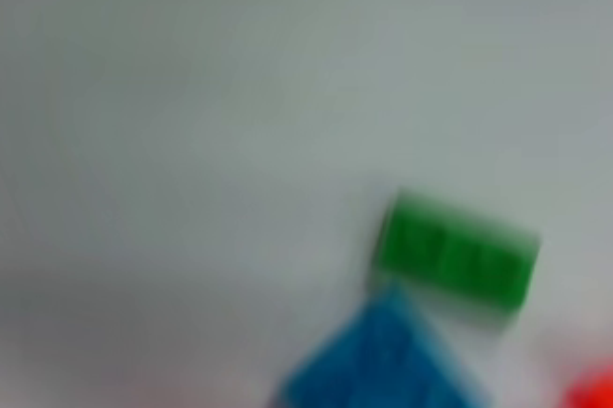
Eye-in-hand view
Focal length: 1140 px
Discarding the one that sits lower in the picture, which of the green block at 460,253 or the blue block at 385,405 is kept?
A: the green block
B: the blue block
A
To drag the green block at 460,253 toward the centre of the photo, which way should it be pulled, right or left?
A: right
B: left
B
